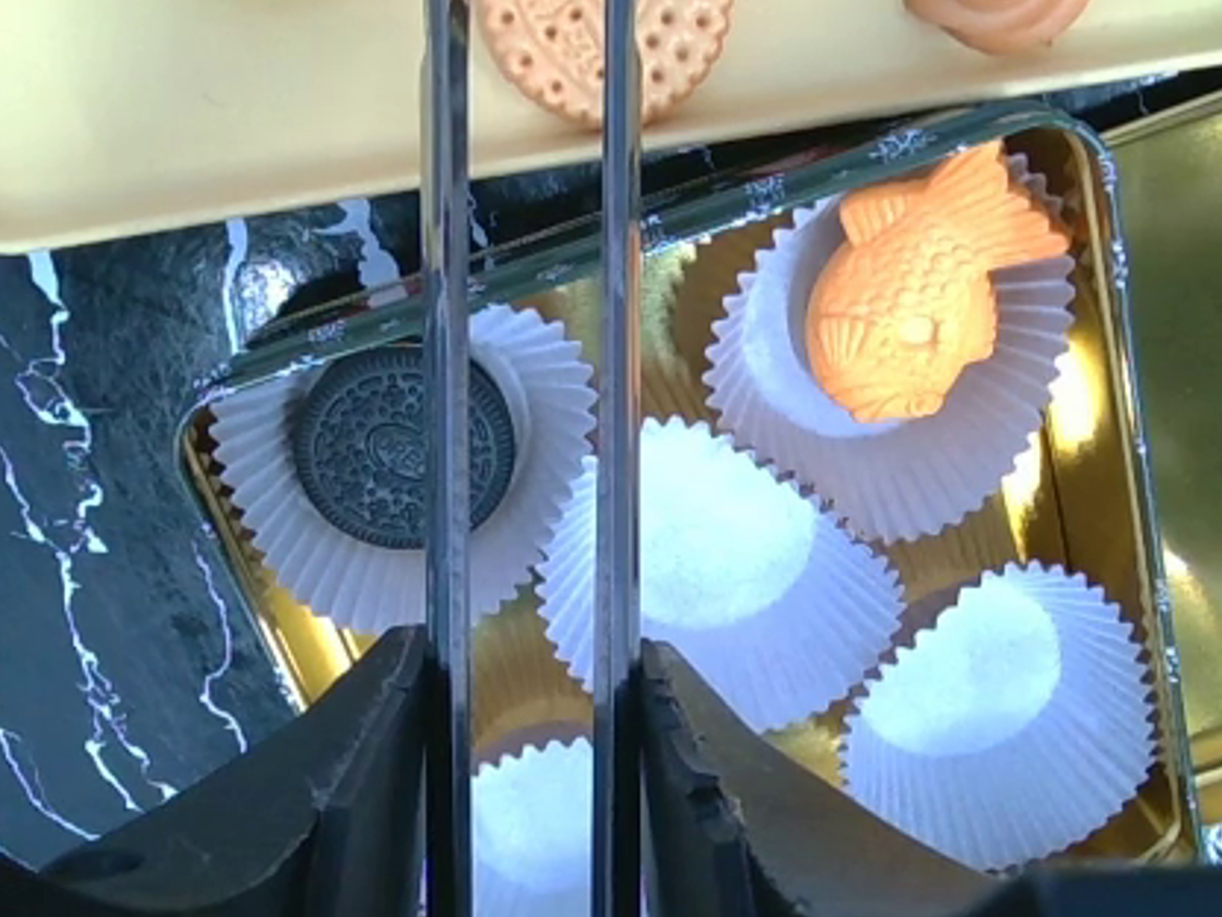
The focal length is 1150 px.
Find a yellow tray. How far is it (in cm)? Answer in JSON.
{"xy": [27, 77], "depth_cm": 22.7}
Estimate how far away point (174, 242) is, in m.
0.24
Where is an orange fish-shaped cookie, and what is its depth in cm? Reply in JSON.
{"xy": [903, 307], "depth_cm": 22.2}
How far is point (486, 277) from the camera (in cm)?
20.2
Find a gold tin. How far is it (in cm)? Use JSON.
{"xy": [1070, 506], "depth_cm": 25.2}
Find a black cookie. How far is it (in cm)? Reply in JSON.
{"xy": [359, 430], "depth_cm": 23.8}
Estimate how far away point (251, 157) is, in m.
0.23
